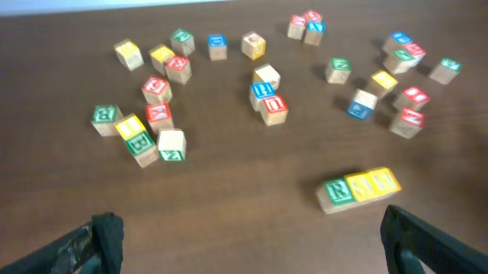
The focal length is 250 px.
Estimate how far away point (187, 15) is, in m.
0.531
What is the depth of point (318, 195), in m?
0.318
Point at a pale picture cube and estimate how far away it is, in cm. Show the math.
Location: (446, 71)
Edge pixels: (438, 64), (453, 78)
Apparent span = √((453 − 438)² + (78 − 64)²) = 21 px
Physical span ≈ 3.5 cm
Depth = focal length × physical span ÷ apparent span = 250 × 3.5 ÷ 21 = 41.7 cm
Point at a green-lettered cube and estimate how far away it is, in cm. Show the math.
Location: (171, 141)
Edge pixels: (171, 130), (171, 160)
Apparent span = 160 − 130 = 30 px
Physical span ≈ 4.1 cm
Depth = focal length × physical span ÷ apparent span = 250 × 4.1 ÷ 30 = 34.2 cm
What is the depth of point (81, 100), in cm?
39.1
